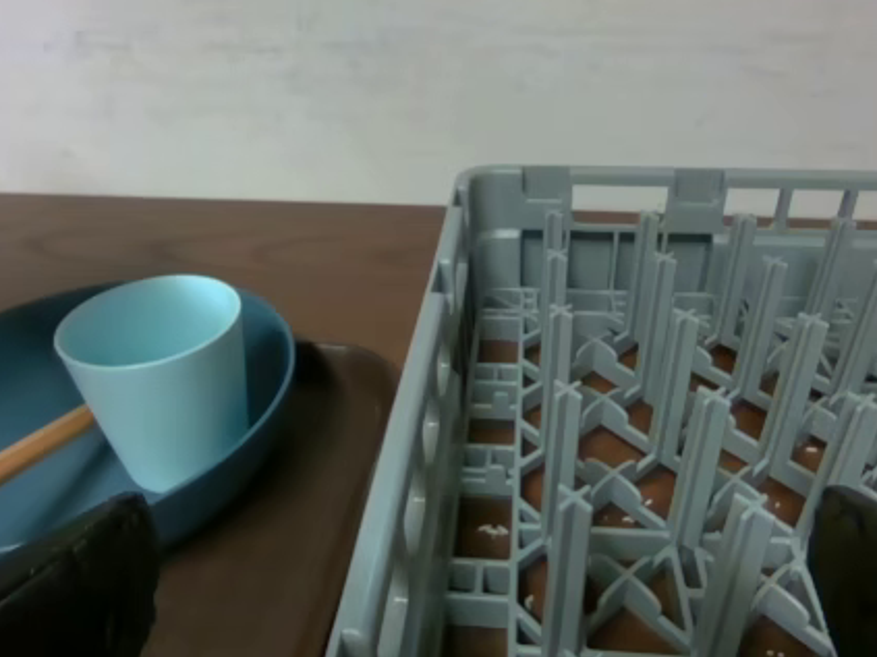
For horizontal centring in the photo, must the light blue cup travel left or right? Right
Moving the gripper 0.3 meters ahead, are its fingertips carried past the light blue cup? Yes
